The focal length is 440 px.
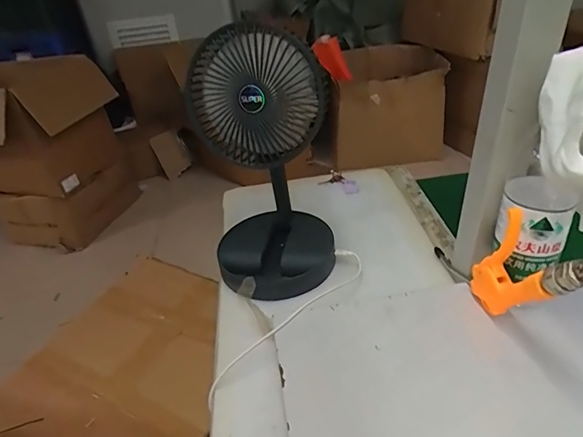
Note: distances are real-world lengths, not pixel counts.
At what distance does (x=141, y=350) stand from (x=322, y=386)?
0.455 meters

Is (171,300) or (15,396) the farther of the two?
(171,300)

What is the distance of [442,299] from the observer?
0.490 metres

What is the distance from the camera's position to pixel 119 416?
69.5 cm

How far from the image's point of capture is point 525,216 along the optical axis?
40.8 cm

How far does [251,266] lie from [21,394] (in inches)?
17.50

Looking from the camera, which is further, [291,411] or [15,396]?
[15,396]

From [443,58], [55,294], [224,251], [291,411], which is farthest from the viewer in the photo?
[443,58]

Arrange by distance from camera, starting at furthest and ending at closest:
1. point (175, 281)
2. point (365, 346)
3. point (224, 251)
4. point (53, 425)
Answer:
point (175, 281), point (53, 425), point (224, 251), point (365, 346)

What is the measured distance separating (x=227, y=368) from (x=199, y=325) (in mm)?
386

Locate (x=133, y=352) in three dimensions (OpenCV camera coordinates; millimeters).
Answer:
(-276, 234, 765)

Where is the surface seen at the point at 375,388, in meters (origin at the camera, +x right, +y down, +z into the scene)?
(0.082, 0.165, 0.423)

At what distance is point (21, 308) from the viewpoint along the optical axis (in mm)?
1543

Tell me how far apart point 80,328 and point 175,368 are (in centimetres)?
19.0

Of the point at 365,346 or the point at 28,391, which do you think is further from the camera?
the point at 28,391

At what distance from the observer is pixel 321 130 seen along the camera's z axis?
2.399m

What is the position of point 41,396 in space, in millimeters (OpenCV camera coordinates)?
(-397, 282, 691)

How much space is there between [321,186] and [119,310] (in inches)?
17.48

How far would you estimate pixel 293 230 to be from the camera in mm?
648

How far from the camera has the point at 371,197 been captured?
2.373ft

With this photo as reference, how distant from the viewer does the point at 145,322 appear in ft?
2.658

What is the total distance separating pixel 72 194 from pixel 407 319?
1.594m

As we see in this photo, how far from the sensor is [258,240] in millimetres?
621
